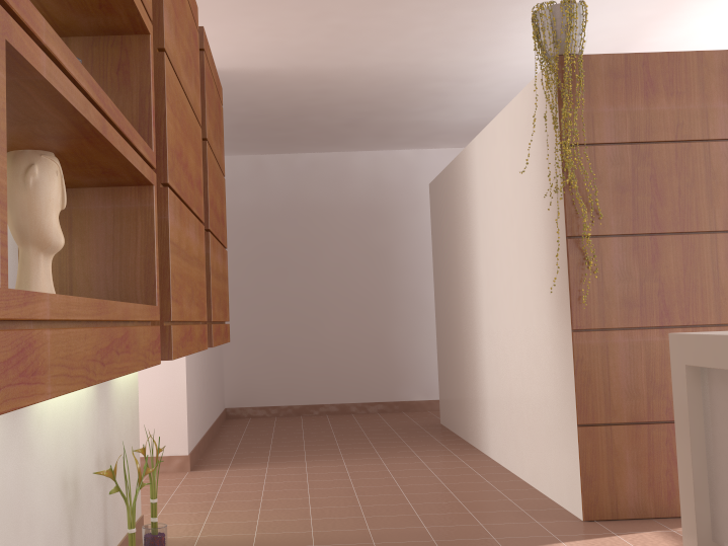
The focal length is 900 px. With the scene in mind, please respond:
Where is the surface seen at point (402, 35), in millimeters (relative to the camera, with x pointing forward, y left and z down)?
(5162, -220, -1364)

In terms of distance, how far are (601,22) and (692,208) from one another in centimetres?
162

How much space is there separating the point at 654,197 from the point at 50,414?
8.93ft

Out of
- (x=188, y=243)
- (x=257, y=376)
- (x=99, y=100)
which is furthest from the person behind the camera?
(x=257, y=376)

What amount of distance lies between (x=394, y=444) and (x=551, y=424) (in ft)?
7.32

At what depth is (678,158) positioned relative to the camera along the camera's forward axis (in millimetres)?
3983

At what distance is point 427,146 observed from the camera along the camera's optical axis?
28.1 feet

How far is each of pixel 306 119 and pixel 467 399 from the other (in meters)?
2.55

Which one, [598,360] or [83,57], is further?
[598,360]

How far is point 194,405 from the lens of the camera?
5.87 meters

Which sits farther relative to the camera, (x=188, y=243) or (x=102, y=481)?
(x=102, y=481)

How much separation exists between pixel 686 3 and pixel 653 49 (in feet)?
2.73

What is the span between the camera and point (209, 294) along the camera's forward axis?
10.7 feet

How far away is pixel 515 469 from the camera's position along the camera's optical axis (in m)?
5.01

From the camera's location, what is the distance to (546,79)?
13.6 ft

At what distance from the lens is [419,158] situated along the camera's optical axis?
869 cm

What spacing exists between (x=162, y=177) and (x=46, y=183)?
69 centimetres

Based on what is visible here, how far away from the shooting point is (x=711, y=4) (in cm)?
493

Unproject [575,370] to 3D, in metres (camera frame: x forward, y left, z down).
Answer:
(3.90, -0.90, 0.41)

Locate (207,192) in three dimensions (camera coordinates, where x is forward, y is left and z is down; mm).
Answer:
(3282, 580, -296)

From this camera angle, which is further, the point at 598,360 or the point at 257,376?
the point at 257,376

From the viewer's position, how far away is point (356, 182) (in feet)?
28.3

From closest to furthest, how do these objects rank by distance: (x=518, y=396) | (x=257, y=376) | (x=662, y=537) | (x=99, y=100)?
(x=99, y=100) → (x=662, y=537) → (x=518, y=396) → (x=257, y=376)
